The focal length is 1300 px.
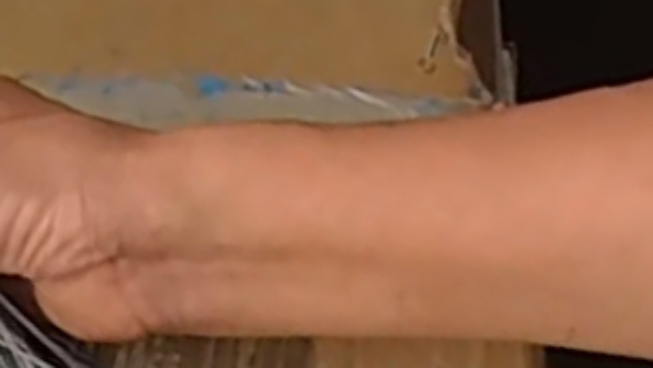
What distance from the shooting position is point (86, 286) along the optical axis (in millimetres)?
372

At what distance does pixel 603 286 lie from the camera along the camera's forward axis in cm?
35.3

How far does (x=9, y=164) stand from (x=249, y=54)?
0.188 metres

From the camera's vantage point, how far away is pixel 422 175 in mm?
355

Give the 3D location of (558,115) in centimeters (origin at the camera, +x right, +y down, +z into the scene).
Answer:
(6.1, -1.8, 35.4)

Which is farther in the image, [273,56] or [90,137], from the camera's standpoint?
[273,56]

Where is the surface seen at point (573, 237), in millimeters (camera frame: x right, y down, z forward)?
(63, 14, 345)

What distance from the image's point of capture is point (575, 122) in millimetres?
352

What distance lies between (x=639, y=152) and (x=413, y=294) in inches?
2.86

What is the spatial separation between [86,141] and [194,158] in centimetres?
3.2

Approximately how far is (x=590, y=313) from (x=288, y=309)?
0.272ft

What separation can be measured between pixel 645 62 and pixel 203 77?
1.848 feet

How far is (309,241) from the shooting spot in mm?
360

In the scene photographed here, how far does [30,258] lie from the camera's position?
368 millimetres

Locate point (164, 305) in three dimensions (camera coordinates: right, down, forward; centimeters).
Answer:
(-4.7, 3.5, 37.5)

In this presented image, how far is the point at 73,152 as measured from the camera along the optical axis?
36.3cm

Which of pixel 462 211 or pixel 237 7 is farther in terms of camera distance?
pixel 237 7

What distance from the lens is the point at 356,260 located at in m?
0.361

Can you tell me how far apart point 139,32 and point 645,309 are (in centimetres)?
26.3

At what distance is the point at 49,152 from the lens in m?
0.363

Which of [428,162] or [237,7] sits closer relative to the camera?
[428,162]
